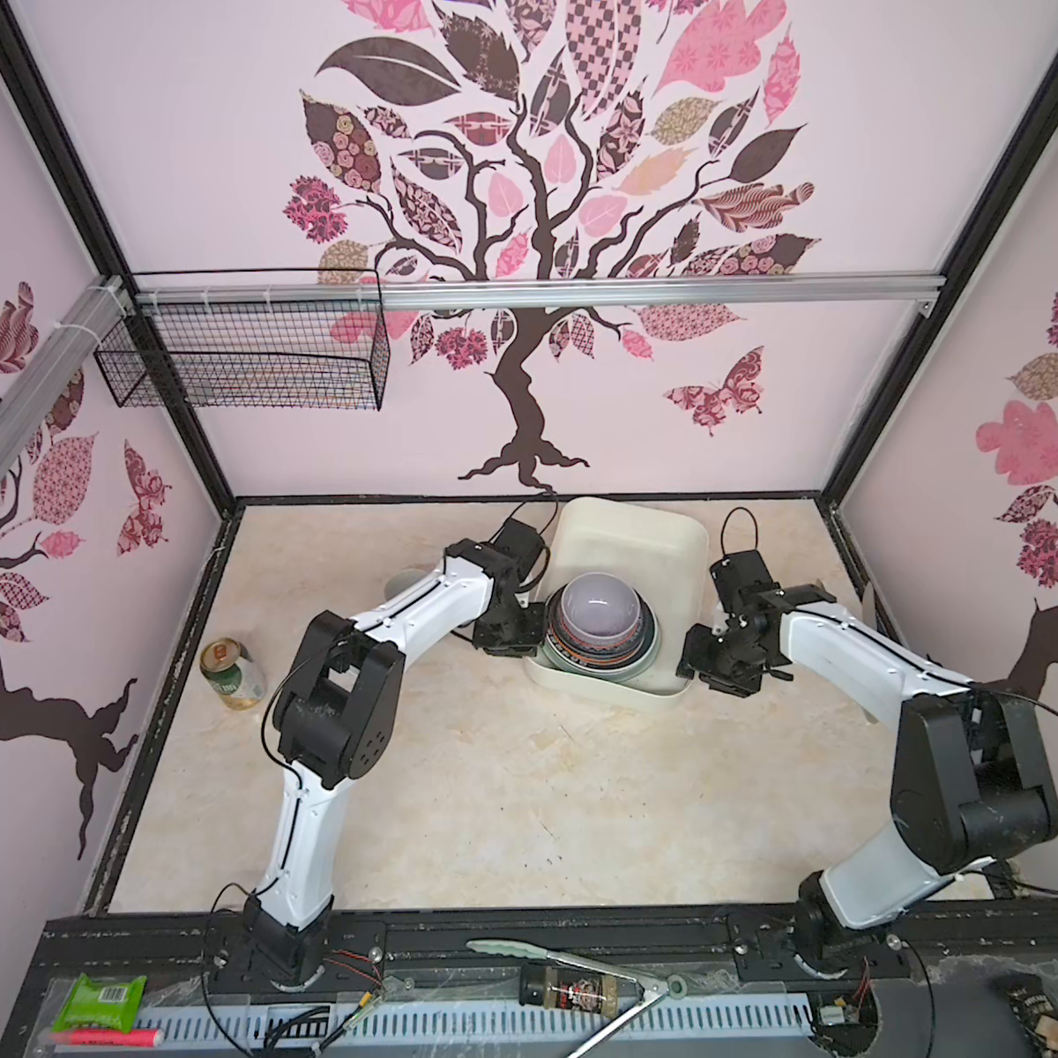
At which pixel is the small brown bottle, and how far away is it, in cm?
(546, 986), 70.4 cm
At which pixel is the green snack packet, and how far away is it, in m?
(103, 1002), 0.711 m
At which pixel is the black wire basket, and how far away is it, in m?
(198, 338), 0.953 m
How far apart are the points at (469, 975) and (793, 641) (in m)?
0.53
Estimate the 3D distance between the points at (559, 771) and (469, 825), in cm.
14.3
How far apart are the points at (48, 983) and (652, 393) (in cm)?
116.8
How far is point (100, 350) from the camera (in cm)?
82.5
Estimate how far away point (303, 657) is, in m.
0.56
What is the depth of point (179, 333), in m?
0.95
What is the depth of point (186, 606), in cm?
113.8
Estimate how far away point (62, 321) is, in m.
0.81
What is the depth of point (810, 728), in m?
0.94
